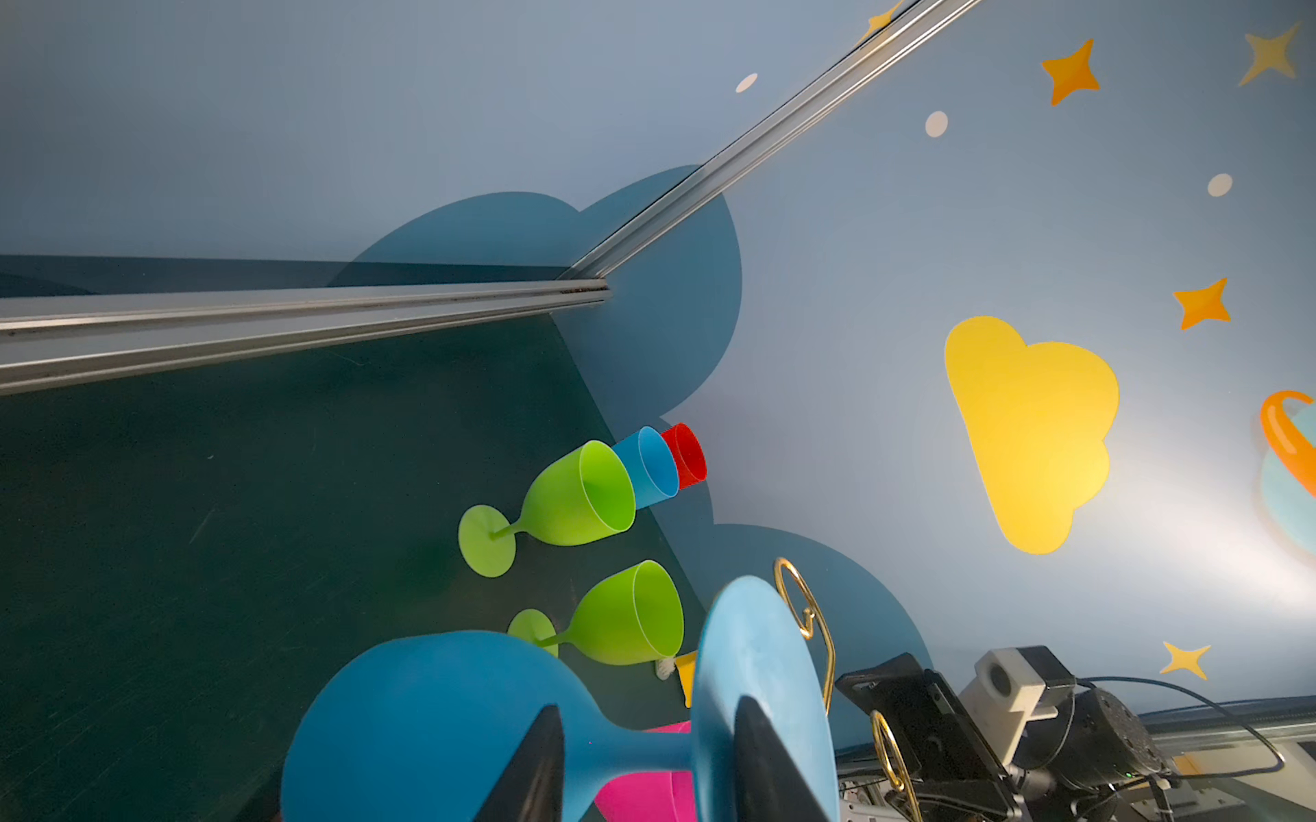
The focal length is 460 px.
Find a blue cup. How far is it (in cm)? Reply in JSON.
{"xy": [651, 443], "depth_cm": 55.3}
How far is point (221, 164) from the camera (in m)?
0.23
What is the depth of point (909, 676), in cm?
40.7
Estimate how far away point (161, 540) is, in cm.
27.4
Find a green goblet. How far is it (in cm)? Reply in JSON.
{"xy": [578, 506], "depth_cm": 39.1}
